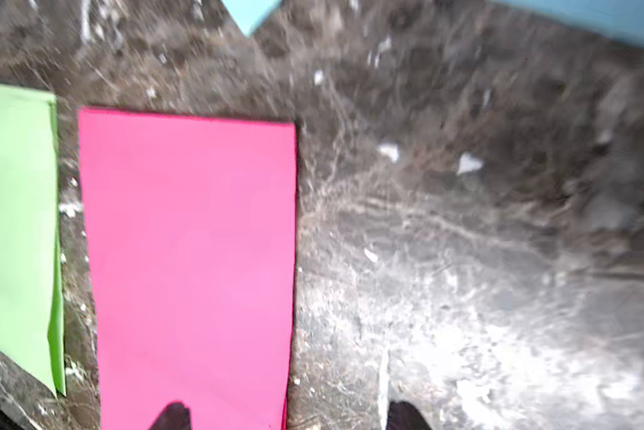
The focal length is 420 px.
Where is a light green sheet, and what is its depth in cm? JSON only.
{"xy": [7, 192], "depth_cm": 31.8}
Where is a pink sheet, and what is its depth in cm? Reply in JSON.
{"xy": [187, 184], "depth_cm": 21.8}
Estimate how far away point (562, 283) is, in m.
0.137
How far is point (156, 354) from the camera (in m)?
0.251
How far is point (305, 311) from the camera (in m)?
0.193
